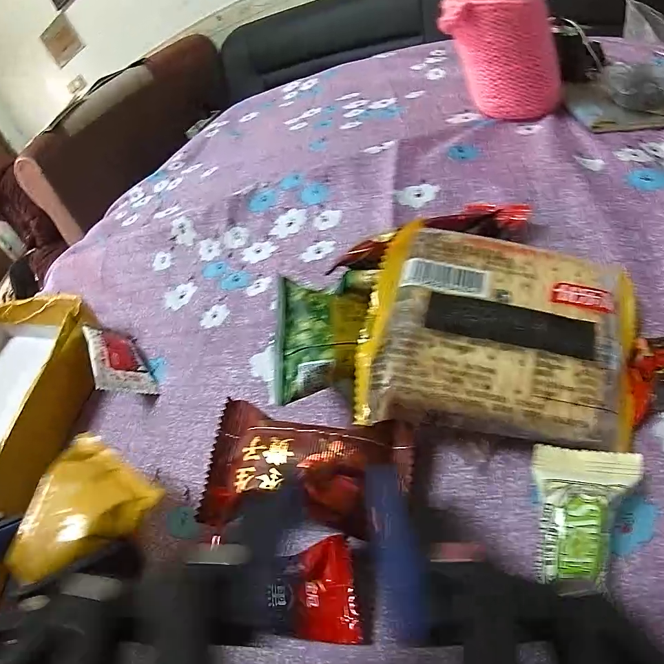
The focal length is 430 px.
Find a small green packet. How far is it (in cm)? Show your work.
Position in the image: (318, 323)
Endpoints: (275, 340), (356, 344)
Span in pixels = √((356 - 275)² + (344 - 340)²) = 81 px
Physical span ≈ 2.9 cm
Depth = focal length · physical span / span in pixels = 430 · 2.9 / 81 = 15.4 cm
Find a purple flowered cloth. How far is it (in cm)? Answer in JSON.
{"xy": [360, 171], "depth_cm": 27.4}
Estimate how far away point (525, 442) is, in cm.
13.7
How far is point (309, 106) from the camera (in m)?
0.45
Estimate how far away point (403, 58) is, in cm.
42.8
